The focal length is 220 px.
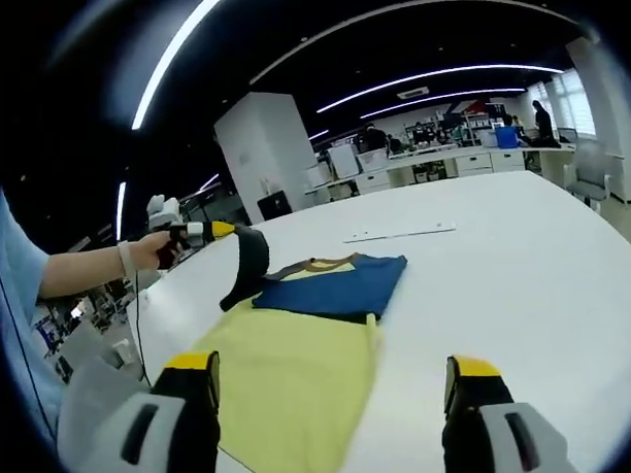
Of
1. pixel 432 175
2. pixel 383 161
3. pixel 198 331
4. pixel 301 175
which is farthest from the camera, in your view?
pixel 432 175

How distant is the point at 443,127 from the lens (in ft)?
14.07

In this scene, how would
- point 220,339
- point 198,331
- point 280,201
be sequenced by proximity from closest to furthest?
point 220,339 → point 198,331 → point 280,201

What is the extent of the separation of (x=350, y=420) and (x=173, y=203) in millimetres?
471

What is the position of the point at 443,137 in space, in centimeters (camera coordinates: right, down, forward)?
(312.6, -255.1, 435.0)

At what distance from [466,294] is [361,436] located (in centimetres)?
22.0

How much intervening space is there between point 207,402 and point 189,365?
0.071ft

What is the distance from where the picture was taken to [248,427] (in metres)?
0.16

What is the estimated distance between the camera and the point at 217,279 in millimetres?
714

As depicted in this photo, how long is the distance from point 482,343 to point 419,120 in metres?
6.13

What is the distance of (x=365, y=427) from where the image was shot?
0.14 m

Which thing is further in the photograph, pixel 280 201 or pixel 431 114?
pixel 431 114

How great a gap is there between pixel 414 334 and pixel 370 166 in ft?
7.76

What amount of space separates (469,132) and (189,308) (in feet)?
19.63

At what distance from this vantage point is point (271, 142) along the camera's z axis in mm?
2769

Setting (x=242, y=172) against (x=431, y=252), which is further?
(x=242, y=172)

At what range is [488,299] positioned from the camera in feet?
0.67

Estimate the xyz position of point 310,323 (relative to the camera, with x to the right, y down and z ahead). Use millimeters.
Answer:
(-8, 130, 311)

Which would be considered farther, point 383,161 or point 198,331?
point 383,161

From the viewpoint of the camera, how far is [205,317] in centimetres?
46.9

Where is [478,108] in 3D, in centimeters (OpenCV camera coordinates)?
(410.0, -345.7, 371.4)

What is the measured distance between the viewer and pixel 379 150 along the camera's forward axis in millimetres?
2256

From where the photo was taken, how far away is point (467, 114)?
3.80 metres
